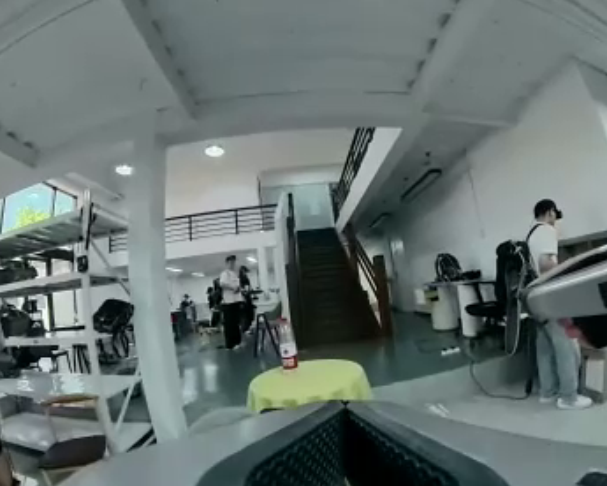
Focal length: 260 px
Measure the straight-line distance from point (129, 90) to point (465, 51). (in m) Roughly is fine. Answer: As the crow flies, point (129, 90) to point (465, 51) is 2.6 m.
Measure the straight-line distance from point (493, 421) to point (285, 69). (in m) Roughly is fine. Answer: As the crow flies, point (493, 421) to point (285, 69) is 3.1 m.
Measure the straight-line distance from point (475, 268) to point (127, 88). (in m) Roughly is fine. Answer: As the crow flies, point (475, 268) to point (127, 88) is 4.3 m.
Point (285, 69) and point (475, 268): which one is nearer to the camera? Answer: Between point (285, 69) and point (475, 268), the one more in the foreground is point (285, 69).
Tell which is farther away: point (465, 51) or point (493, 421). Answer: Seen from the camera, of point (465, 51) and point (493, 421) the further one is point (465, 51).
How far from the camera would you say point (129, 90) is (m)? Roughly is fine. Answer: The distance from the camera to point (129, 90) is 1.9 m.
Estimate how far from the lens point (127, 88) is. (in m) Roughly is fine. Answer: The distance from the camera to point (127, 88) is 1.8 m.
